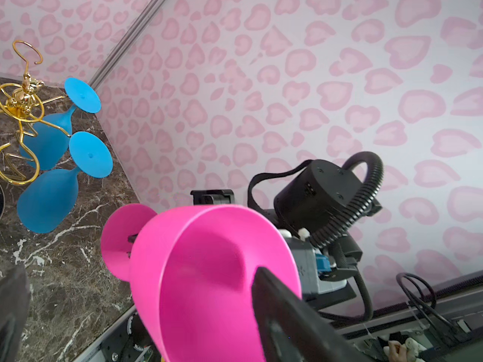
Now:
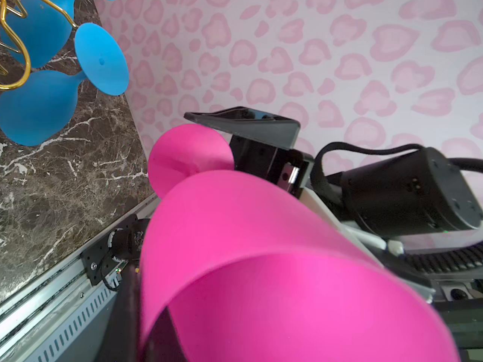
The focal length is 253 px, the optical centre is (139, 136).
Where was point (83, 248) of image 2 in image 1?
[102, 337]
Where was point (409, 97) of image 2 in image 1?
[367, 134]
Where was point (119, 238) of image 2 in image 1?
[137, 323]
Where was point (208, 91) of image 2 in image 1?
[200, 162]
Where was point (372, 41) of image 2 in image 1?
[319, 96]
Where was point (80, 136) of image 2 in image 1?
[90, 223]
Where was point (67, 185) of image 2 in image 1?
[81, 272]
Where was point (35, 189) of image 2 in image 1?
[52, 279]
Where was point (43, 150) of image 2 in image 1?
[57, 241]
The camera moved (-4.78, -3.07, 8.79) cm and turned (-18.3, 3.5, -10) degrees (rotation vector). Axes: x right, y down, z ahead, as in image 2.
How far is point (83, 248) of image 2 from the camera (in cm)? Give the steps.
Same point in image 1: (102, 337)
Lens distortion: small, but non-square pixels can throw off triangulation
Depth by eye: about 54.0 cm
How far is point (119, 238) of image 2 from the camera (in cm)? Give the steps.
Same point in image 1: (137, 323)
Lens distortion: small, but non-square pixels can throw off triangulation
Depth by eye: about 57.2 cm
